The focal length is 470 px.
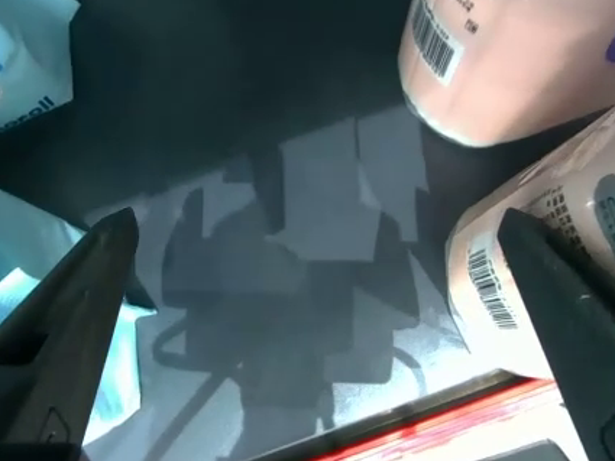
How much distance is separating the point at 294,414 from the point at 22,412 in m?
0.149

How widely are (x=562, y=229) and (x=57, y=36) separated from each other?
9.76 inches

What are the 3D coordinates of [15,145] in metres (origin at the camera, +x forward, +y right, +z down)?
(0.238, -0.151, -0.044)

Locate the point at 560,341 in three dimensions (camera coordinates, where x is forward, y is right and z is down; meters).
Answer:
(0.100, 0.053, 0.023)

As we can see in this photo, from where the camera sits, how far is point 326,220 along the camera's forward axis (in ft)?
0.741

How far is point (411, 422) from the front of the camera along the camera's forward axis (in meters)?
0.205

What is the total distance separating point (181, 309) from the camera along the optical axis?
8.53 inches

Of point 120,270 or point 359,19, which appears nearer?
point 120,270

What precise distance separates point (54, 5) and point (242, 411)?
223 millimetres

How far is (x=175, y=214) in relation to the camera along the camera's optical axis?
0.229 metres

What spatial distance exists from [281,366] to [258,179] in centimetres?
8.9

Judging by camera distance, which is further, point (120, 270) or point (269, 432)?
point (269, 432)

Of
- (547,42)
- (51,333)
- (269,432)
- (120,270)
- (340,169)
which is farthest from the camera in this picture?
(340,169)

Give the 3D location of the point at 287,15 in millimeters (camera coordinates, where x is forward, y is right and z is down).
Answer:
(253, -11, -114)

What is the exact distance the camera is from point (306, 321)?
0.702ft

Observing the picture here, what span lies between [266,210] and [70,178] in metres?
0.102

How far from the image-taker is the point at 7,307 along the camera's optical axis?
12.6 cm

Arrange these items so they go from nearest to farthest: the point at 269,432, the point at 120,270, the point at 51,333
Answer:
the point at 51,333, the point at 120,270, the point at 269,432

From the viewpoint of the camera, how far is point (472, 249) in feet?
0.588

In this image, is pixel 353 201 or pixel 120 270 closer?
pixel 120 270

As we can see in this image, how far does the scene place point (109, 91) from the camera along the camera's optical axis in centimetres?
24.5

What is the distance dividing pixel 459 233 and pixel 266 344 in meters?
0.097

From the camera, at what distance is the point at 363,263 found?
8.67 inches
